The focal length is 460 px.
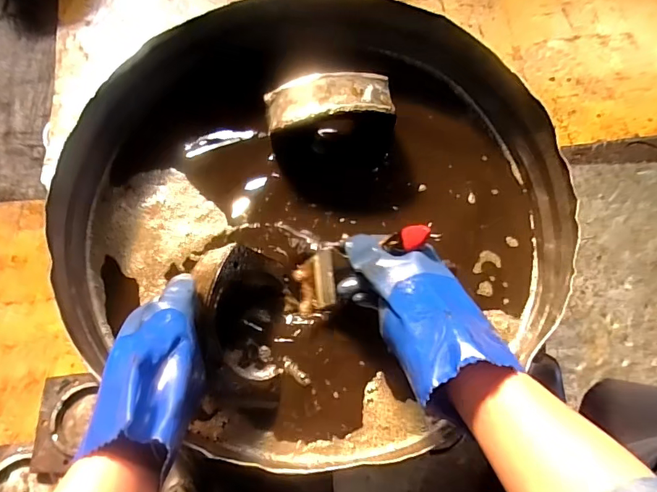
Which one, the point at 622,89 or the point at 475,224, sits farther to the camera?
the point at 622,89

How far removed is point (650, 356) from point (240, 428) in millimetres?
733

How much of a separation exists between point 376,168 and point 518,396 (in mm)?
361

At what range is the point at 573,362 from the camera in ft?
2.735

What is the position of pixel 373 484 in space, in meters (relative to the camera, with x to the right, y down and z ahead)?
(0.069, 0.370, 0.727)

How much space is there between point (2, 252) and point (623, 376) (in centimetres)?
118.5

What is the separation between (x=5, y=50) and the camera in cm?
109.9

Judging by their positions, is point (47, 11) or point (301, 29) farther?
point (47, 11)

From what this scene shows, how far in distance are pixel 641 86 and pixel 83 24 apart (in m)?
1.336

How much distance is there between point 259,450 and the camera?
0.495 m

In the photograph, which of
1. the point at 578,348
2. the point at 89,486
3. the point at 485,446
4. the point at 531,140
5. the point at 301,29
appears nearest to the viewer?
the point at 89,486

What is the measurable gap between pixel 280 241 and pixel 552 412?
355 millimetres

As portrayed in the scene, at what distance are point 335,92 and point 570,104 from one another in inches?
29.36

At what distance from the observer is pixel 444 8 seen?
1.169 metres

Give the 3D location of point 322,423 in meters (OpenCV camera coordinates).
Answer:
(-0.008, 0.194, 0.510)

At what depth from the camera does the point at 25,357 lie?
2.739 feet

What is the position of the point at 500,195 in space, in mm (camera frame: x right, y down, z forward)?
(225, -66, 618)

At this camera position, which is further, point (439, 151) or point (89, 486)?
point (439, 151)

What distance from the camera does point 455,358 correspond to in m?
0.342

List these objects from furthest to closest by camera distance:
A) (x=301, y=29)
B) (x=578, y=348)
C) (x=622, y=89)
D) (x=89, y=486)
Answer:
(x=622, y=89) > (x=578, y=348) > (x=301, y=29) > (x=89, y=486)

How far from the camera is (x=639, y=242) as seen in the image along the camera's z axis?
90.3 centimetres

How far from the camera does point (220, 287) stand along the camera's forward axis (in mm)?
482

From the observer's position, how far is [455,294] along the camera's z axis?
0.414 meters
